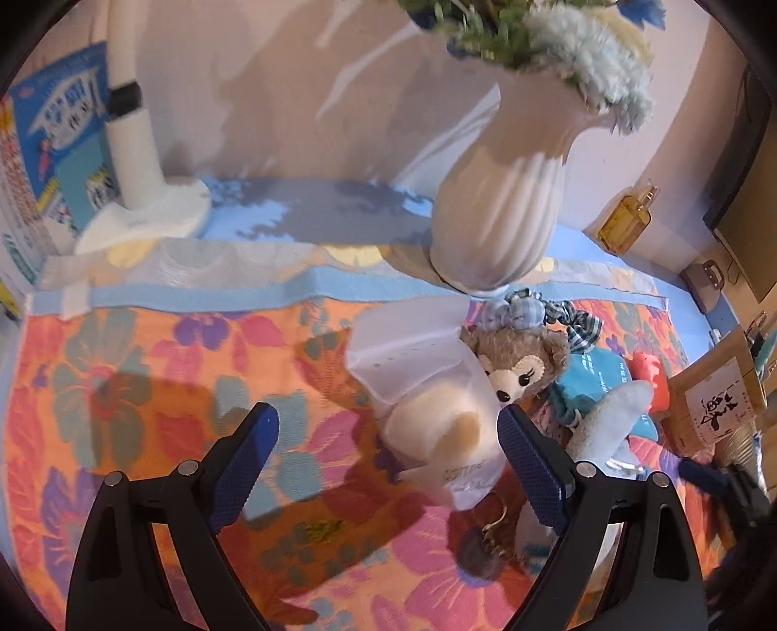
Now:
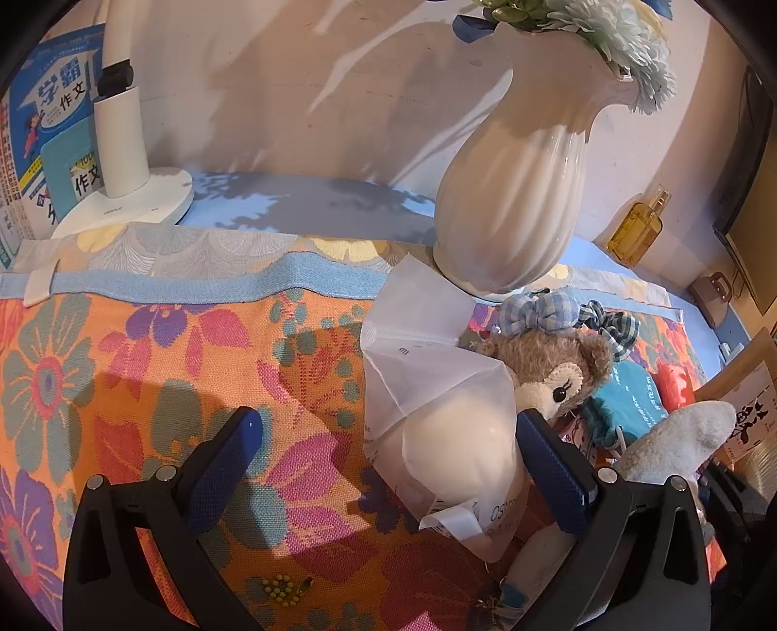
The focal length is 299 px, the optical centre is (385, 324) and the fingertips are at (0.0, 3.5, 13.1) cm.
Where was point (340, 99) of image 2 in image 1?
[342, 108]
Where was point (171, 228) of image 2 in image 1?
[198, 242]
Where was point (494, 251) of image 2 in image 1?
[481, 257]
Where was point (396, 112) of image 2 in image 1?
[395, 119]
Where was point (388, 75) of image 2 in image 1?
[387, 85]
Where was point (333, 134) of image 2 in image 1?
[338, 141]
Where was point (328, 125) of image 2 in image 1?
[332, 132]
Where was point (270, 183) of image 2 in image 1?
[281, 189]
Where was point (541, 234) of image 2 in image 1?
[521, 245]
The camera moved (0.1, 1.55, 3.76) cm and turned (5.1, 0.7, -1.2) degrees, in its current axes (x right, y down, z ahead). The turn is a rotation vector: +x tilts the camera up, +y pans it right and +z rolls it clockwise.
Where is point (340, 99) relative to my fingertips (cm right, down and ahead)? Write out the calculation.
Same point in image 1: (342, 108)
Lens distortion: too large to triangulate
Depth ≈ 20.9 cm
Right of the camera ≈ -4.0 cm
Down from the camera ≈ -20.2 cm
Offset = (right, down, depth) − fingertips = (-4.0, -20.2, 20.9) − (0.0, 3.5, 13.1) = (-4.0, -23.7, 7.8) cm
Is that point where the fingertips would close? no
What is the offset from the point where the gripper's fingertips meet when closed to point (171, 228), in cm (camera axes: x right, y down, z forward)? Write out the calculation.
Same point in image 1: (198, 242)
Lens distortion: too large to triangulate
Depth ≈ 16.0 cm
Right of the camera ≈ -14.9 cm
Down from the camera ≈ -6.7 cm
Offset = (right, down, depth) − fingertips = (-14.9, -6.7, 16.0) − (0.0, 3.5, 13.1) = (-14.9, -10.2, 2.9) cm
Is that point where the fingertips would close? no
